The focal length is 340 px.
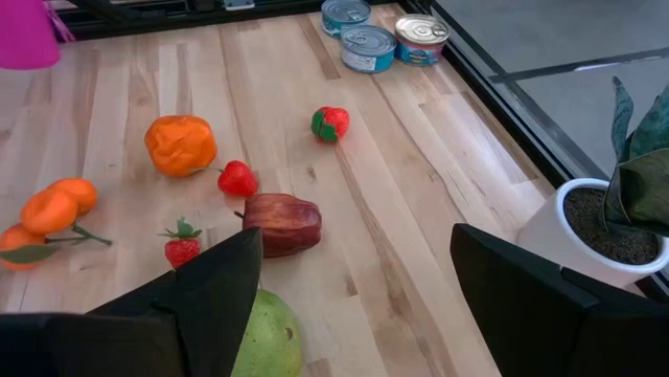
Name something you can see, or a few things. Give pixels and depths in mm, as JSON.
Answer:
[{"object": "dark red fruit", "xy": [284, 222], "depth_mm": 307}, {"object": "green pear", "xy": [266, 335], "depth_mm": 238}]

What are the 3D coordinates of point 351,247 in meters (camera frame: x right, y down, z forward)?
(0.019, 0.063, 0.354)

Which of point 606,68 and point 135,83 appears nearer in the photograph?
point 135,83

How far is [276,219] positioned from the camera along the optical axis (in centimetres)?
30.6

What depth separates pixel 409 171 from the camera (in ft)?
1.370

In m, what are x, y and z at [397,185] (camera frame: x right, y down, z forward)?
(0.076, -0.001, 0.404)

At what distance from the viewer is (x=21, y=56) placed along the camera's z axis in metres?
0.477

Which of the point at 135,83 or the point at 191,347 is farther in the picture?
the point at 135,83

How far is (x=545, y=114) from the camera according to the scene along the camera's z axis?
180.1cm

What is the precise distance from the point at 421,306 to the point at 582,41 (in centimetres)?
273.7

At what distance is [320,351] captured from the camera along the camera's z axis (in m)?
0.295

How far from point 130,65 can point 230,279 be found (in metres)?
0.566

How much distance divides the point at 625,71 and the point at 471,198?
2448mm

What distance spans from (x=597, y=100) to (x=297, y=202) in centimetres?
223.9

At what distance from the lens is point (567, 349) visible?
6.3 centimetres

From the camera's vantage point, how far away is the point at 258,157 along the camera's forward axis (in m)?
0.421

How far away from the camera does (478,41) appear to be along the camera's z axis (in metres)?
2.215

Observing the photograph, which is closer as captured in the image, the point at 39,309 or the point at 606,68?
the point at 39,309
